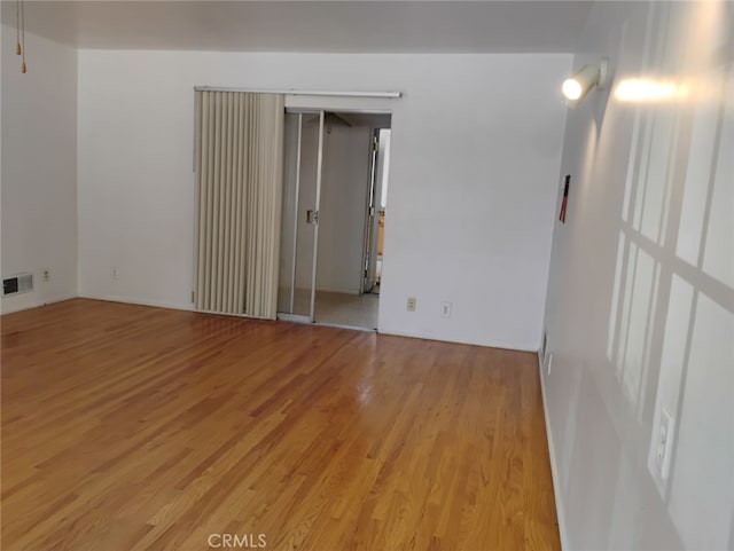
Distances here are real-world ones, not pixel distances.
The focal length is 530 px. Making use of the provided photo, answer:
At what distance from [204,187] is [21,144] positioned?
1.66 metres

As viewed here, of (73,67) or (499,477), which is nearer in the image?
(499,477)

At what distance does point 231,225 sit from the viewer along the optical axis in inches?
204

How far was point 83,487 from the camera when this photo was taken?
224cm

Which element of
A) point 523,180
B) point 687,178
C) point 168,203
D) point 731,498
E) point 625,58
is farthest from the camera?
point 168,203

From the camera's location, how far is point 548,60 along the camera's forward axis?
4418 millimetres

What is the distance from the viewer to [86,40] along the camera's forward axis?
5.01 meters

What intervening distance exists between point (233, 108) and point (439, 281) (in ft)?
8.40

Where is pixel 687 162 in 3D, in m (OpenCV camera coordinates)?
(0.64, -0.23, 1.06)

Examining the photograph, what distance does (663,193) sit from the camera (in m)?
1.22

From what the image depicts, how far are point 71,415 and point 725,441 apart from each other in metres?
3.10

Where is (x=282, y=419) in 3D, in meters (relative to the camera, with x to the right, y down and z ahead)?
(-0.48, 0.83, 3.01)

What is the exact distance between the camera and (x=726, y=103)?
875 millimetres

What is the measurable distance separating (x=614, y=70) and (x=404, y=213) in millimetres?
2814

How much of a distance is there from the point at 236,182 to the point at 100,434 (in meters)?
2.96

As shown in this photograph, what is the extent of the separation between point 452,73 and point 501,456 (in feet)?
10.8

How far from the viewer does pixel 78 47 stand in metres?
5.29

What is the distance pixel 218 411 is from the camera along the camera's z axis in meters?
3.07

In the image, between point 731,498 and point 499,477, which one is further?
point 499,477

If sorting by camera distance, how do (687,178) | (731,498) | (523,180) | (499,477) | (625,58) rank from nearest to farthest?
1. (731,498)
2. (687,178)
3. (625,58)
4. (499,477)
5. (523,180)

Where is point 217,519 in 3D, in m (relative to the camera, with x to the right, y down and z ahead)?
(-0.59, 0.97, 2.09)

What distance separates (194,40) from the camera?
4.74 metres

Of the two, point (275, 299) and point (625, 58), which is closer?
point (625, 58)
